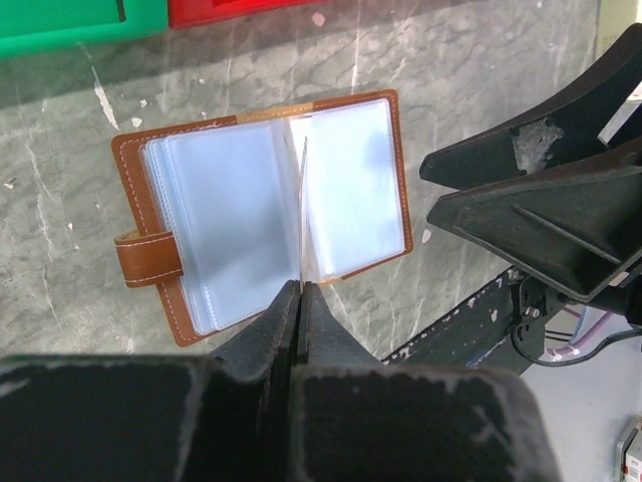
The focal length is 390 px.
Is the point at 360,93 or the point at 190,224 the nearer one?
The point at 190,224.
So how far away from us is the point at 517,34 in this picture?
30.8 centimetres.
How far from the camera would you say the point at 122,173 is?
16.8 centimetres.
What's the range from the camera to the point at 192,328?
19.0 centimetres.
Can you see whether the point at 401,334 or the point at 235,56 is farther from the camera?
The point at 401,334.
